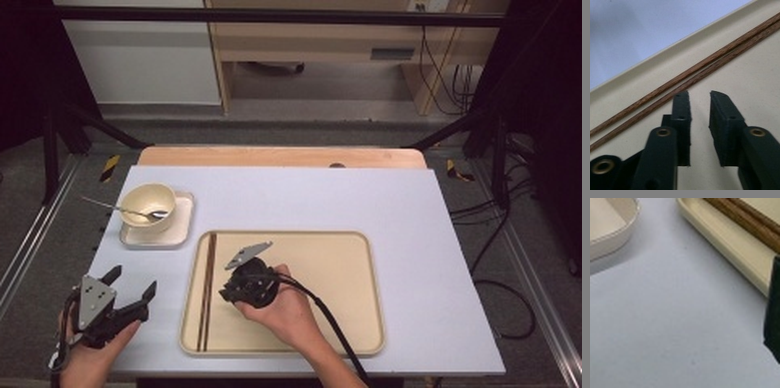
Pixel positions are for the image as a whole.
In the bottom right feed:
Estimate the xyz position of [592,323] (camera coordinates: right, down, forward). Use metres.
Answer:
(-0.046, 0.015, 0.198)

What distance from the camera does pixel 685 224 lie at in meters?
0.254

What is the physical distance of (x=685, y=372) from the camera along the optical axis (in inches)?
7.02

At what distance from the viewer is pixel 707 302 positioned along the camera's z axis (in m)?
0.207

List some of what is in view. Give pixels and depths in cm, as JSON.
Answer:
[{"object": "chopsticks", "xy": [753, 228], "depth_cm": 23.7}, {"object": "tray", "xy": [715, 213], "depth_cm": 25.6}]

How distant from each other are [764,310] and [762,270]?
0.025 metres

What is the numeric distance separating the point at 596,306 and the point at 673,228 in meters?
0.078

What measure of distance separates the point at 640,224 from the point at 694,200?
0.130ft

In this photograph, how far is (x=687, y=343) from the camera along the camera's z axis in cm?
18.9

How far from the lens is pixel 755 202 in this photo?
26.5cm

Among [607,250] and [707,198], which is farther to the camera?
[707,198]

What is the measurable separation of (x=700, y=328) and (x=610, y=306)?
47mm

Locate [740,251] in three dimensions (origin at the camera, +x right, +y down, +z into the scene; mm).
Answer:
(29, -23, 229)

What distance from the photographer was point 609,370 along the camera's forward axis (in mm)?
178

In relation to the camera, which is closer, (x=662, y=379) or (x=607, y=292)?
(x=662, y=379)

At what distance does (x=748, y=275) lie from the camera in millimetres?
208

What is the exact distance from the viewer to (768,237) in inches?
9.04

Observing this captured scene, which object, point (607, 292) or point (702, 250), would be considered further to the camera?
point (702, 250)
